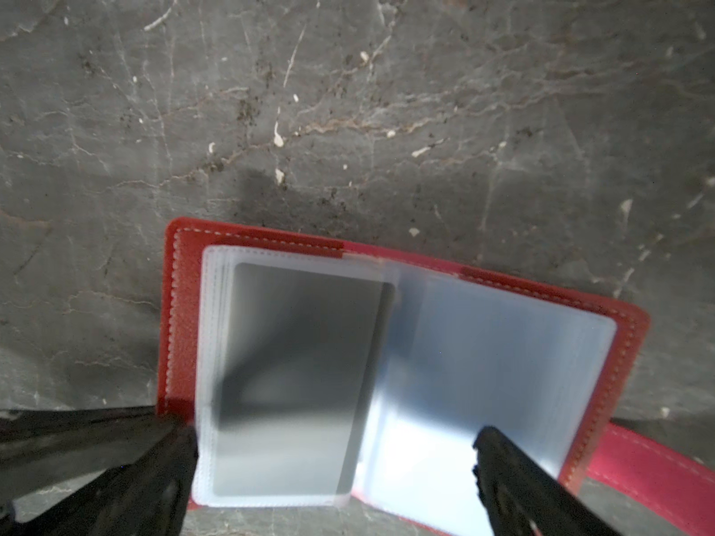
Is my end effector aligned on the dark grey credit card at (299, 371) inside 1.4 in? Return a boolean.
True

